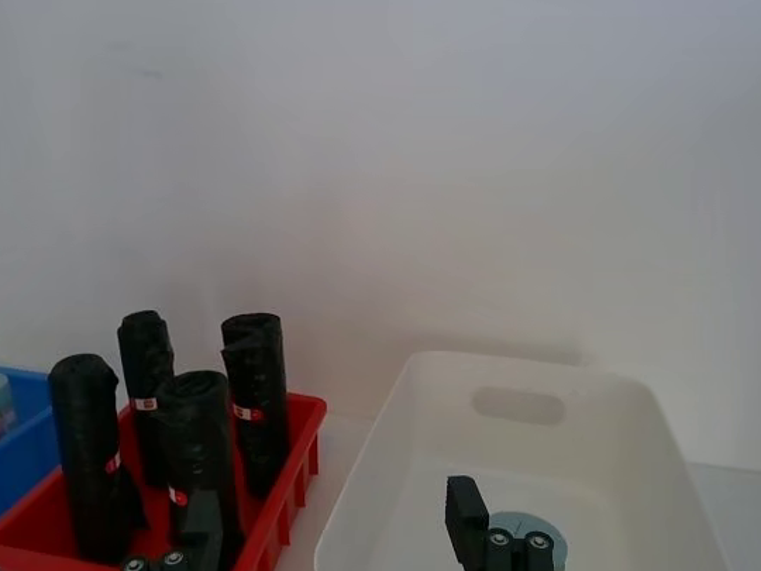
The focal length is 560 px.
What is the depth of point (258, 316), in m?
0.444
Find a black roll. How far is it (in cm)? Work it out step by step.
Pixel: (102, 492)
Opposite edges: (62, 466), (118, 454)
Apparent size = √((118 - 62)² + (466 - 454)²) = 57 px
Actual size ≈ 3.7 cm
Depth = focal length × actual size / apparent size = 560 × 3.7 / 57 = 36.4 cm
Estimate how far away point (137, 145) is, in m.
0.574
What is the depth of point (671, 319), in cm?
49.1
